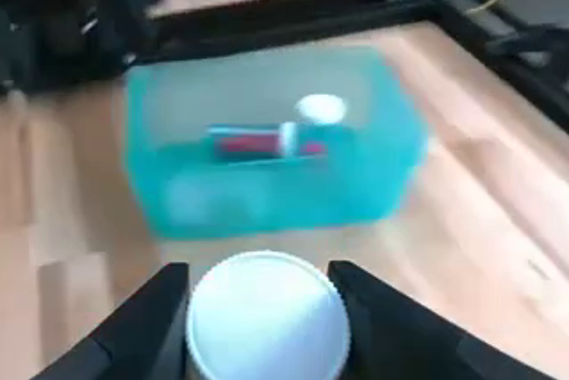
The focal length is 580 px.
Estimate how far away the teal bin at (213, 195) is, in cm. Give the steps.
True size ~ 18.0 cm
Edge pixels: (125, 155), (423, 125)
Size in pixels = sqrt((423 - 125)**2 + (155 - 125)**2) = 300 px
Depth = focal length * true size / size in pixels = 580 * 18.0 / 300 = 34.8 cm
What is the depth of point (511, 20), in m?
2.328
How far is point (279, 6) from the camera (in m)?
0.597
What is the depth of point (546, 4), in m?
2.419
